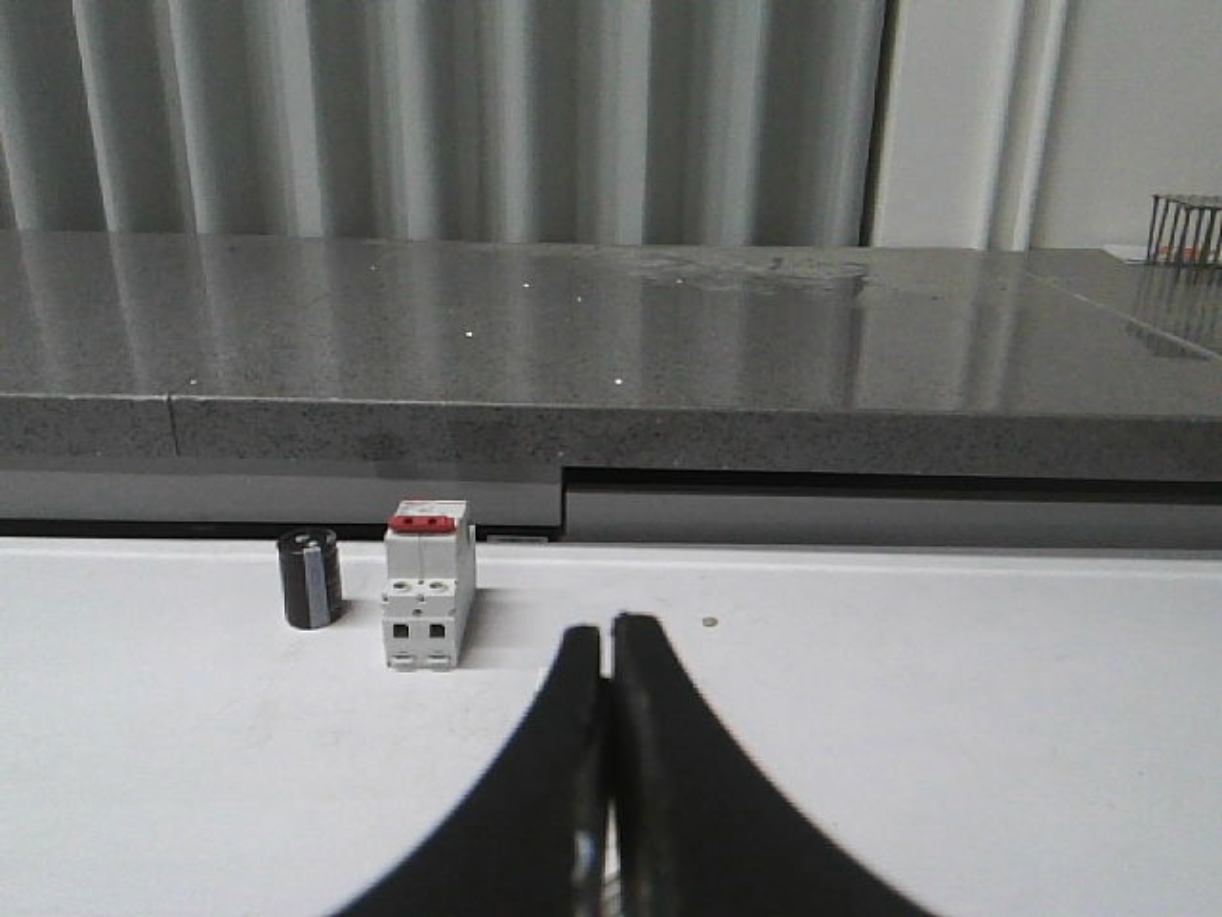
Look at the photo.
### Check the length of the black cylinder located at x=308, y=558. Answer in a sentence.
Lengthwise, the black cylinder located at x=308, y=558 comes in at around 50mm.

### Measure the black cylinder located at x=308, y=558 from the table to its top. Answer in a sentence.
The black cylinder located at x=308, y=558 stands 47mm high.

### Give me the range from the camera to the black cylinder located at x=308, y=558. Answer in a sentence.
Along the camera's viewing axis, the black cylinder located at x=308, y=558 is 475mm out.

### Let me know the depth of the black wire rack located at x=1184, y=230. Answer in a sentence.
The camera's distance to the black wire rack located at x=1184, y=230 comes out to 965mm.

